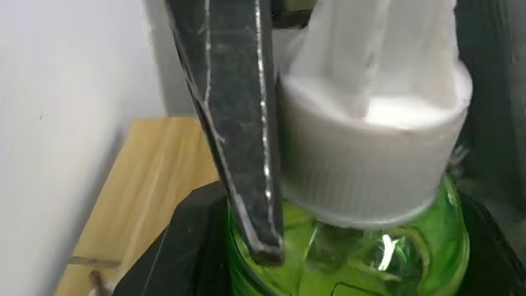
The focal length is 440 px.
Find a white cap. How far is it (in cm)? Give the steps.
Location: (376, 83)
Opposite edges: (296, 57), (457, 58)
Apparent size = √((457 − 296)² + (58 − 57)²) = 161 px
Actual size ≈ 2.0 cm
Depth = focal length × actual size ÷ apparent size = 440 × 2.0 ÷ 161 = 5.5 cm
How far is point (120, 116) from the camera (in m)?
0.56
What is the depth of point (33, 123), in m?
0.38
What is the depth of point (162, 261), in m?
0.07
